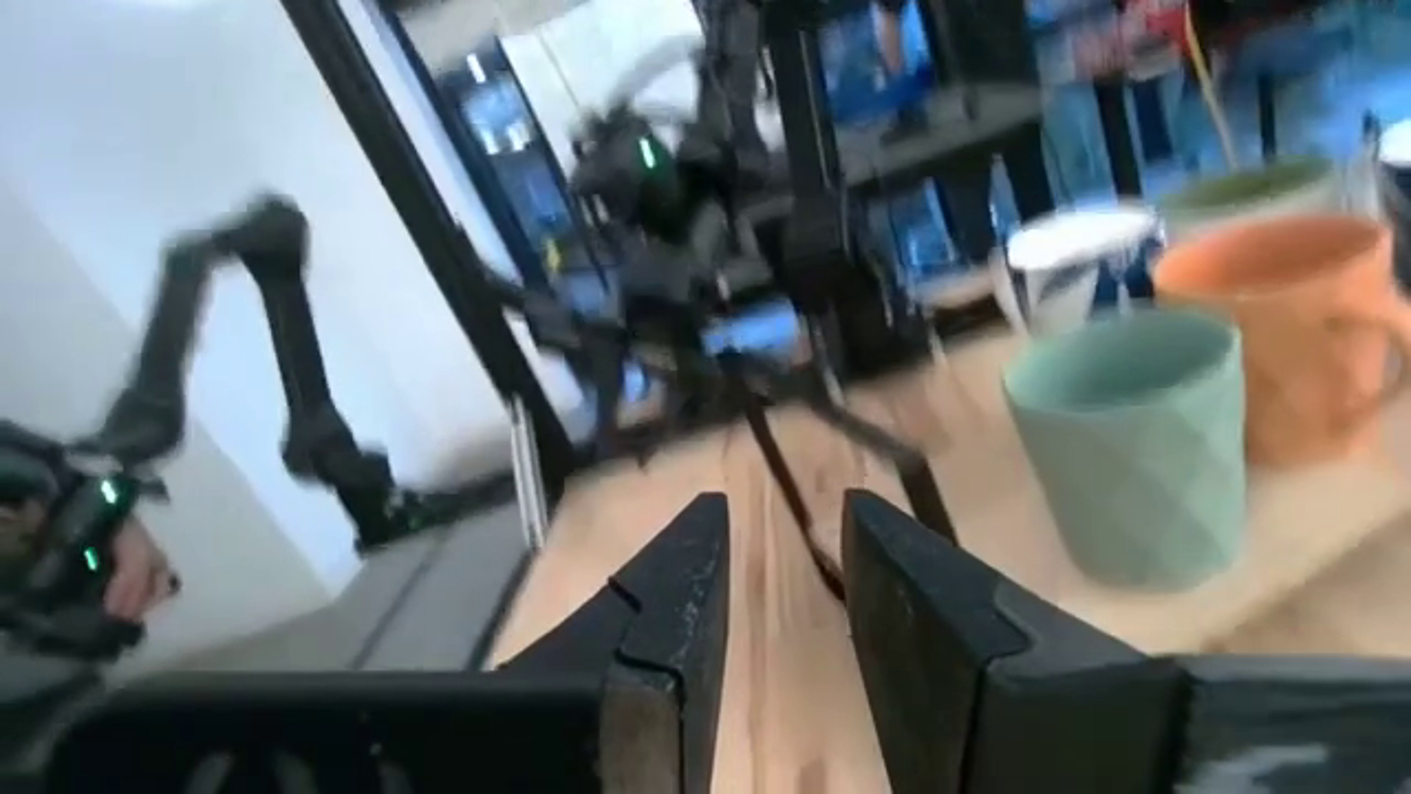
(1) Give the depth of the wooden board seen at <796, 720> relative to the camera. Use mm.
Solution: That's 383 millimeters.
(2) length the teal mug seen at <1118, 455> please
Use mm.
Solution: around 121 millimeters
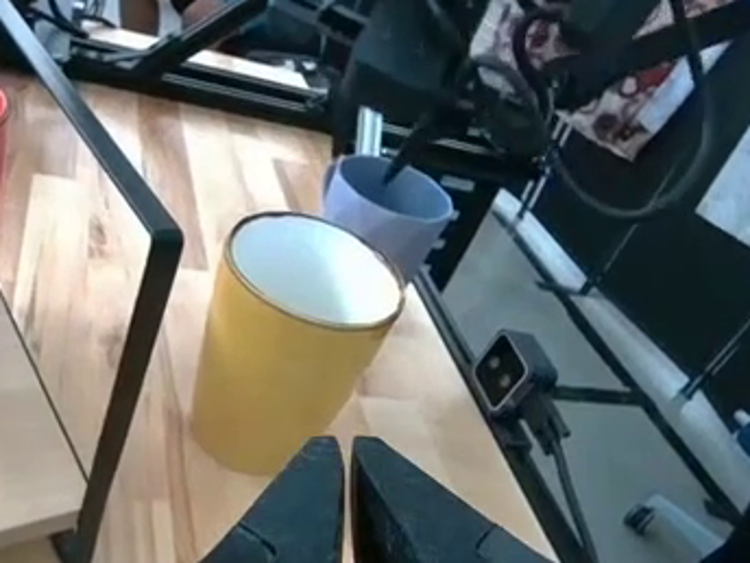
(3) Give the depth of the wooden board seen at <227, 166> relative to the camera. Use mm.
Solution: That's 673 millimeters.
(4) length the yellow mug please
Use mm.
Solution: around 140 millimeters
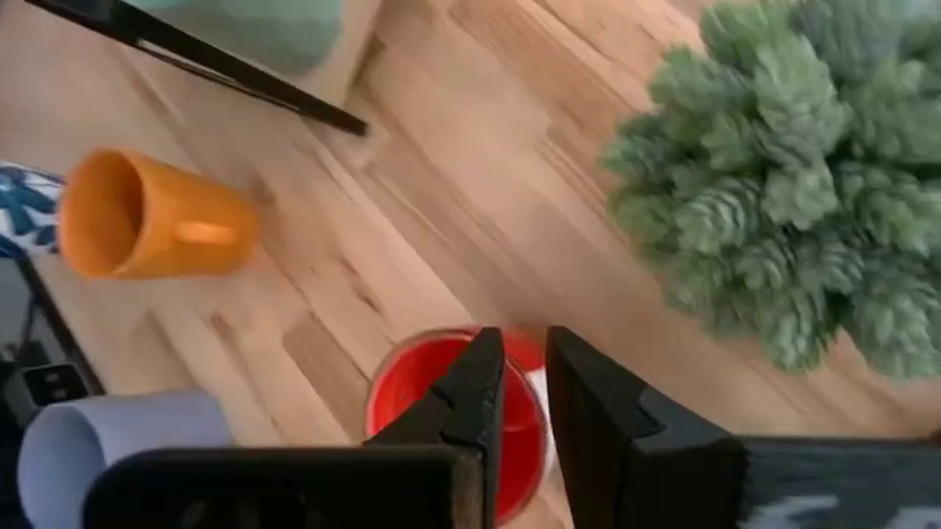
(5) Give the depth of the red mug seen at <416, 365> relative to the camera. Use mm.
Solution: That's 224 millimeters.
